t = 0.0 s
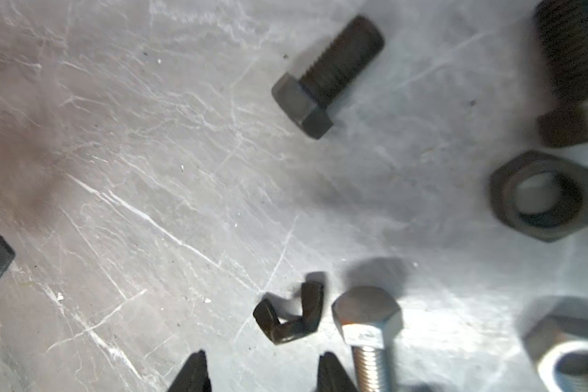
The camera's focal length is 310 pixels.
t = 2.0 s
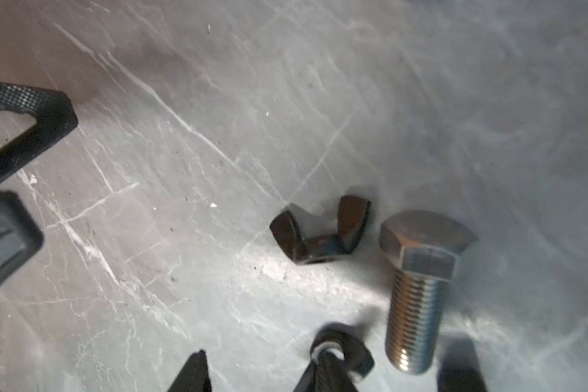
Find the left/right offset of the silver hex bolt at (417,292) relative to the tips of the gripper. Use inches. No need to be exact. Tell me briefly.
Something like 2 in right.

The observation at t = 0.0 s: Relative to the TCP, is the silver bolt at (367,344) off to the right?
yes

